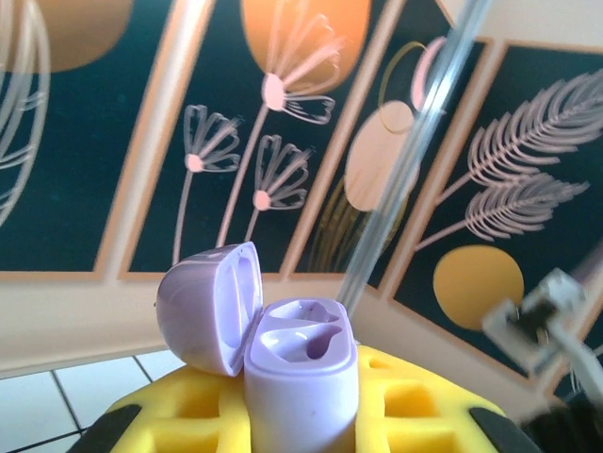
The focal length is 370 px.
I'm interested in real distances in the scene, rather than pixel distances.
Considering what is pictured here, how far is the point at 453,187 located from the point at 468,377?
404 millimetres

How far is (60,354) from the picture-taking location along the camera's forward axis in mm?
468

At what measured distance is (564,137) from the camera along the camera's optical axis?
0.705 meters

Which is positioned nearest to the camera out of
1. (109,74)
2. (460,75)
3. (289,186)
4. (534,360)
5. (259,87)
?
(534,360)

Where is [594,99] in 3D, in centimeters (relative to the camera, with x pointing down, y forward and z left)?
(-23.8, 68.3, -54.7)

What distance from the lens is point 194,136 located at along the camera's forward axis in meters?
0.487

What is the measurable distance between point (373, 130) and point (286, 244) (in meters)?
0.297

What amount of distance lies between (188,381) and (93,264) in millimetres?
453

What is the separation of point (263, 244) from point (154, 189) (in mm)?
239

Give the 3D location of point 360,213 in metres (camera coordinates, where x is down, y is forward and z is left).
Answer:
(-0.034, 0.865, -0.141)

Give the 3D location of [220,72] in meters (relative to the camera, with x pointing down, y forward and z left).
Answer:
(-0.200, 0.476, 0.102)

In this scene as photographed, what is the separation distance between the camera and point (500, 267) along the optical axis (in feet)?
2.477

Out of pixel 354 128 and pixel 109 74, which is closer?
pixel 109 74

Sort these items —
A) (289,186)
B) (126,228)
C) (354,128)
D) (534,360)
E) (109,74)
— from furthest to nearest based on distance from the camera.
1. (354,128)
2. (289,186)
3. (126,228)
4. (109,74)
5. (534,360)

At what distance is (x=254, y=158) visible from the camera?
575 millimetres

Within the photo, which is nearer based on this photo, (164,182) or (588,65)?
(164,182)

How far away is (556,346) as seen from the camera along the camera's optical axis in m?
0.208

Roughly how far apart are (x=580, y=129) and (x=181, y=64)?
2.339 feet

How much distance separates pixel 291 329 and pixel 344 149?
2.222 feet

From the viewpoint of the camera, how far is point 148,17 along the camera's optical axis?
1.289 feet

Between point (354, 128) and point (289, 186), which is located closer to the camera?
point (289, 186)

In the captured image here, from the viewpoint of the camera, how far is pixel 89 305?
1.554 feet

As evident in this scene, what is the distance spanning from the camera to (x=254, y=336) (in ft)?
0.240
